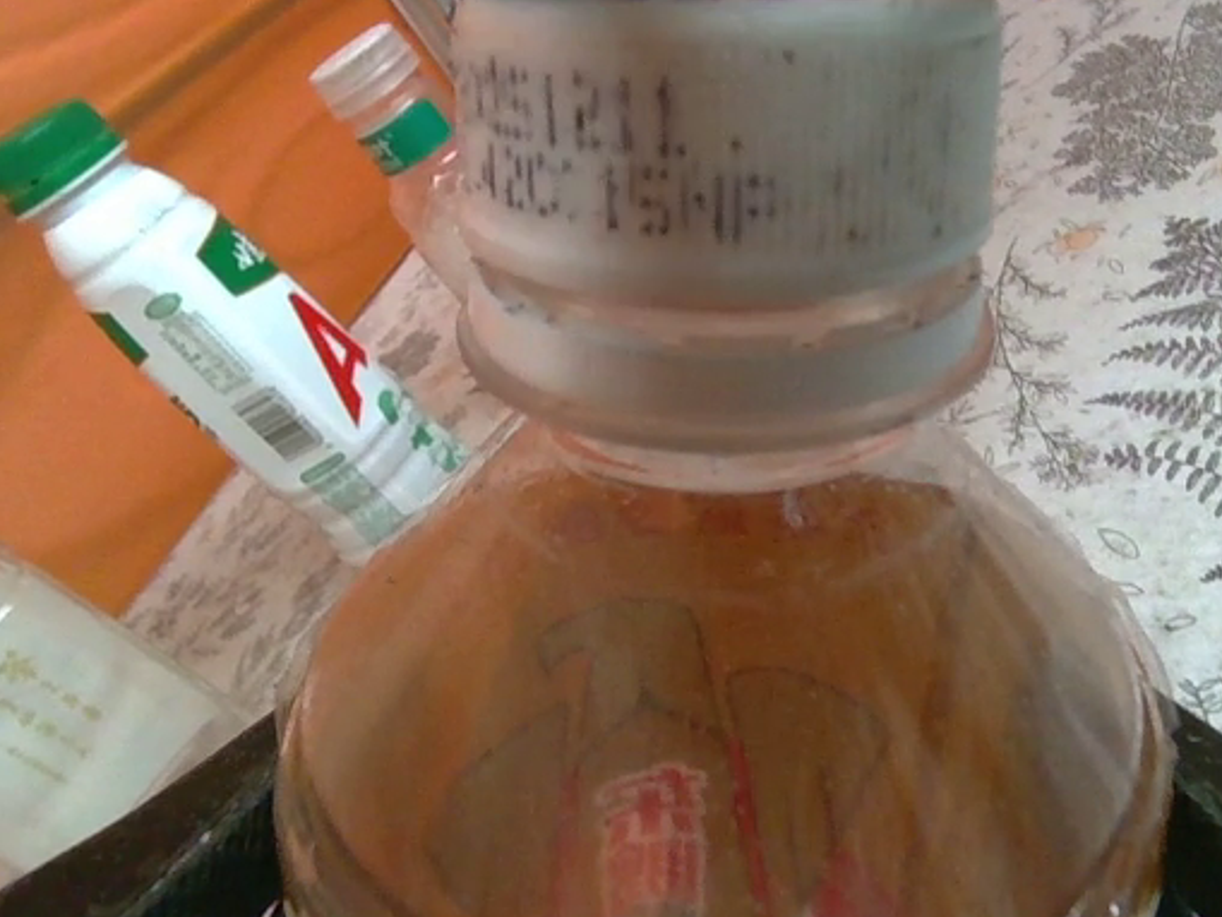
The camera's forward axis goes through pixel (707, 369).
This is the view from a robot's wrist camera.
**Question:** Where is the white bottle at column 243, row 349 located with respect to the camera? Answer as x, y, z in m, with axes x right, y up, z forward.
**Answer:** [-0.156, 0.007, 0.313]

